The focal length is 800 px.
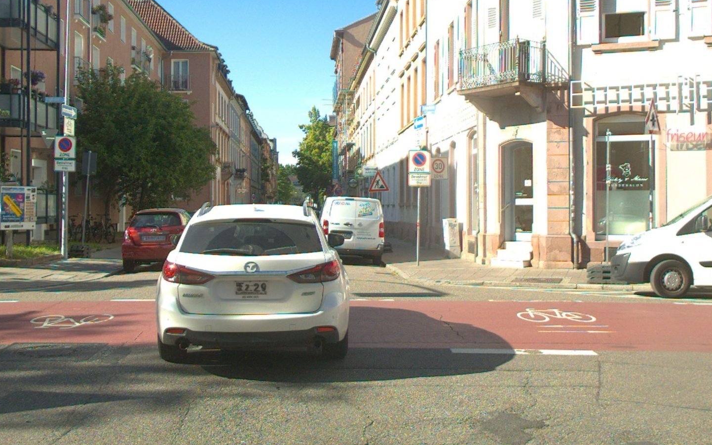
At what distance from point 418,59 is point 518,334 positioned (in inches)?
985

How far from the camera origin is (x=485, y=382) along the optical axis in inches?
276

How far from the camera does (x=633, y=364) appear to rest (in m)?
7.62

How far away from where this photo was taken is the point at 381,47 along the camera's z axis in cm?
4725

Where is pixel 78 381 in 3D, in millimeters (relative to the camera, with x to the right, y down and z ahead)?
(-2382, 1301, 6828)

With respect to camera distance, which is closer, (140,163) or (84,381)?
(84,381)

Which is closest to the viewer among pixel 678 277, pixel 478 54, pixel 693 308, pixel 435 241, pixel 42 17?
pixel 693 308

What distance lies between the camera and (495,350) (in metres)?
8.35

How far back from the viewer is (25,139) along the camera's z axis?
28.8m

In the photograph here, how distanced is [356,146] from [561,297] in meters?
54.0

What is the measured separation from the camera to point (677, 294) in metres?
13.6

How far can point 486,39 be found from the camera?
815 inches

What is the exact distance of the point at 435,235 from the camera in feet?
95.0

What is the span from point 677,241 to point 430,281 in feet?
18.7

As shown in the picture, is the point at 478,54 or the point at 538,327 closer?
the point at 538,327

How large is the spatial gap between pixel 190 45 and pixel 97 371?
2128 inches

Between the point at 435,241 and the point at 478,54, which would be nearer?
the point at 478,54

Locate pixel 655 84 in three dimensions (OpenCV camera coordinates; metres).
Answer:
(6.92, -3.04, 18.47)

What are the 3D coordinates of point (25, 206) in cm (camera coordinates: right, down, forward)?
(-810, -36, 1939)

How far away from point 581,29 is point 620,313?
990 centimetres

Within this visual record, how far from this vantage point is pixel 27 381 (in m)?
6.75

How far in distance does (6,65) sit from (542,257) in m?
18.8

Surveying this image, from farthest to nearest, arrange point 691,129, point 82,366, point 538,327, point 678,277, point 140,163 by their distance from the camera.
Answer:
point 140,163 → point 691,129 → point 678,277 → point 538,327 → point 82,366
